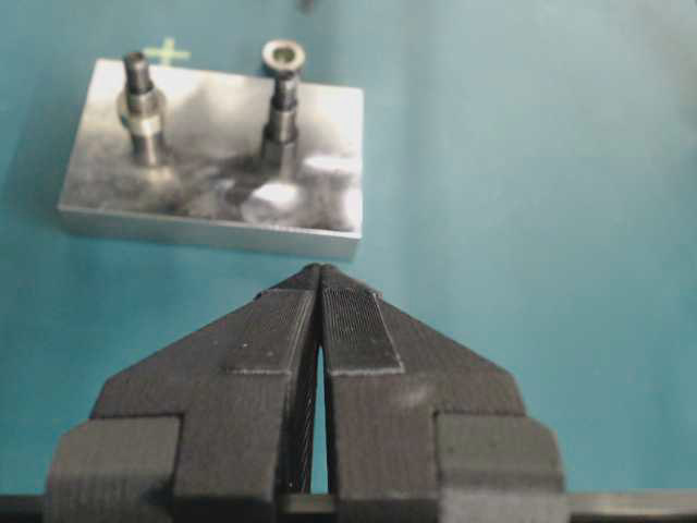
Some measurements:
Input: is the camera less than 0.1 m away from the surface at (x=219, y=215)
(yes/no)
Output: No
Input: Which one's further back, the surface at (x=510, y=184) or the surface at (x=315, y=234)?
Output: surface at (x=510, y=184)
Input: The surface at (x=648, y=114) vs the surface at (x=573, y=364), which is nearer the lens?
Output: surface at (x=573, y=364)
